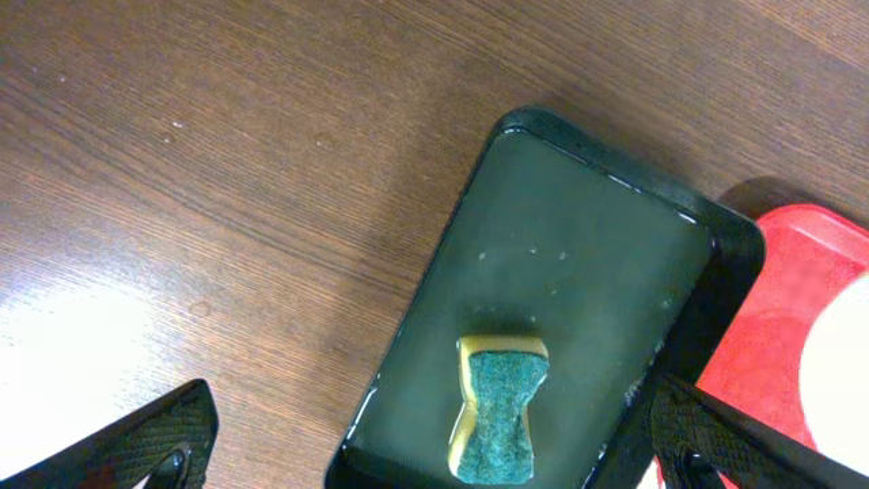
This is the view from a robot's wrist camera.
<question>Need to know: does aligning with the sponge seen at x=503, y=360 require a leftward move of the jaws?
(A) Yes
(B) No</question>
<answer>B</answer>
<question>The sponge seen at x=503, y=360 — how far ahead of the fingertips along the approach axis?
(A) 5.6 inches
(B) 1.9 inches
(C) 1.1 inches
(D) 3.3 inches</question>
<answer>A</answer>
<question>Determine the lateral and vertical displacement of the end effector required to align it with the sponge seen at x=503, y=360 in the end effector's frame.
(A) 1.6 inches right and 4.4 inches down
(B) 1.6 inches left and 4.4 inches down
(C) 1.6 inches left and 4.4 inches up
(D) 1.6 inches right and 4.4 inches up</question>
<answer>A</answer>
